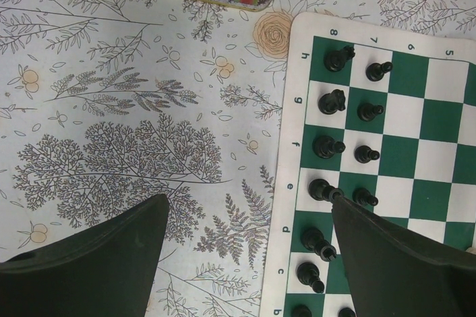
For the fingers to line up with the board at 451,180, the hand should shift 18.7cm right.
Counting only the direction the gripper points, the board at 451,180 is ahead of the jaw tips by 8.2cm.
